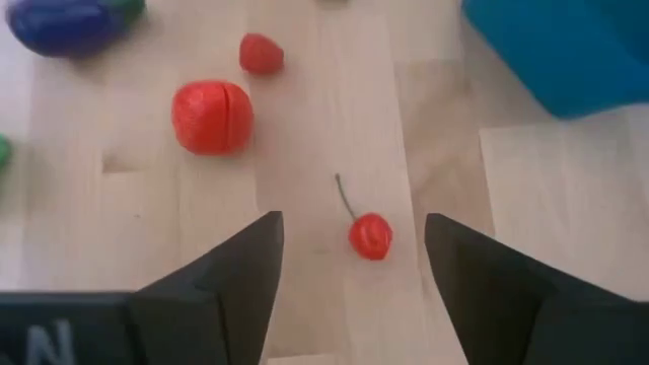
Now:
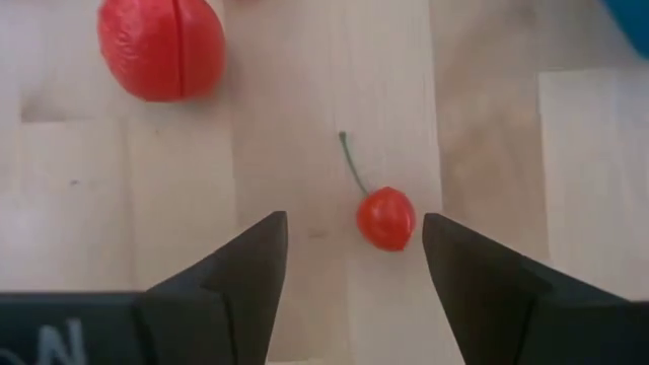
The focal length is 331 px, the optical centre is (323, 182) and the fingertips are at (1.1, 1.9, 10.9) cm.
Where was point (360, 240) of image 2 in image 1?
[352, 253]
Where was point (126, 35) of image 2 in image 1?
[192, 113]
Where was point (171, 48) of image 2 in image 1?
[221, 120]
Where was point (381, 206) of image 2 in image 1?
[367, 226]
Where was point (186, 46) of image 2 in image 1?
[230, 118]
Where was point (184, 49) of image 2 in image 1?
[229, 120]
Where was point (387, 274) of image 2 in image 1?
[375, 281]
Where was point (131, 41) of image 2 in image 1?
[195, 116]
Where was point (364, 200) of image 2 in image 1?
[354, 222]
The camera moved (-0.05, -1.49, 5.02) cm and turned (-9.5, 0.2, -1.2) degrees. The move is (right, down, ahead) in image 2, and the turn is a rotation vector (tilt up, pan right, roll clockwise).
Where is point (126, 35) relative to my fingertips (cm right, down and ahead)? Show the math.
In image 1: (192, 113)
Lens distortion: small
Corrected for the turn = (192, 113) rotated by (9.5, -0.2, 1.2) degrees = (186, 50)
Shift in x = 186 − 126 = 60 px
Pixels from centre = 186 − 323 = -137 px
Depth = (focal length × move right − pixels from centre × move ahead) / shift = (331 × (-0.05) − (-137) × 5.02) / 60 = (-16.55 − (-687.74)) / 60 = 671.19 / 60 = 11.2 cm
Right of the camera = (x − centre x) × depth / focal length = (126 − 323) × 11.2 / 331 = -6.7 cm
Down from the camera = (y − centre y) × depth / focal length = (35 − 182) × 11.2 / 331 = -5.0 cm
Offset = (right, down, depth) − fingertips = (-6.7, -5.0, 11.2) − (1.1, 1.9, 10.9) = (-7.8, -6.9, 0.3) cm
Between the fingers? no
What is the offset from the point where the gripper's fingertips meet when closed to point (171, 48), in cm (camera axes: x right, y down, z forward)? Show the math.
In image 1: (221, 120)
Lens distortion: small
Corrected for the turn = (221, 120) rotated by (9.5, -0.2, 1.2) degrees = (217, 58)
Shift in x = 217 − 171 = 46 px
Pixels from centre = 217 − 323 = -106 px
Depth = (focal length × move right − pixels from centre × move ahead) / shift = (331 × (-0.05) − (-106) × 5.02) / 46 = (-16.55 − (-532.12)) / 46 = 515.57 / 46 = 11.2 cm
Right of the camera = (x − centre x) × depth / focal length = (171 − 323) × 11.2 / 331 = -5.1 cm
Down from the camera = (y − centre y) × depth / focal length = (48 − 182) × 11.2 / 331 = -4.5 cm
Offset = (right, down, depth) − fingertips = (-5.1, -4.5, 11.2) − (1.1, 1.9, 10.9) = (-6.2, -6.4, 0.3) cm
Between the fingers? no
